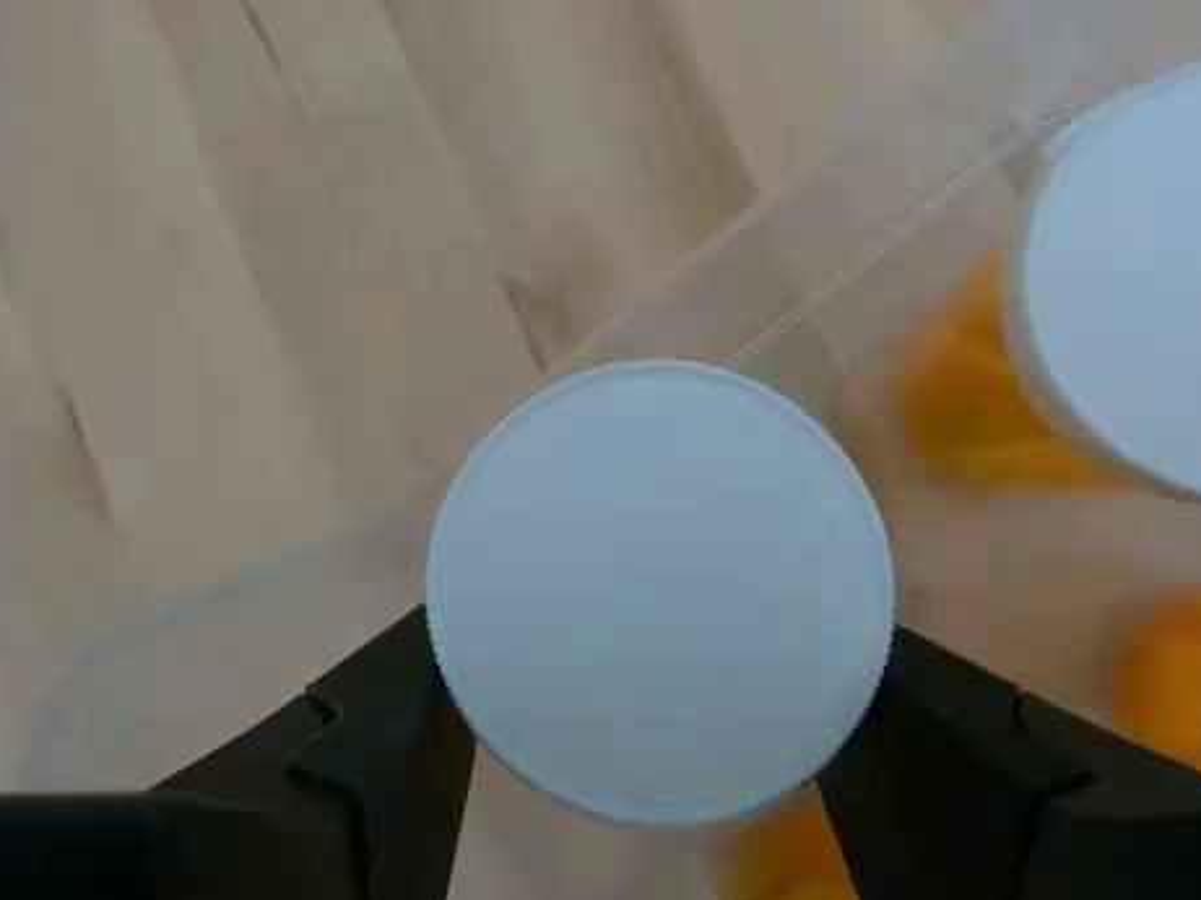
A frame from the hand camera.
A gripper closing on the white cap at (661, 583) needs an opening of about 4 centimetres.
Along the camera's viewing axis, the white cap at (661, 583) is 8 centimetres out.
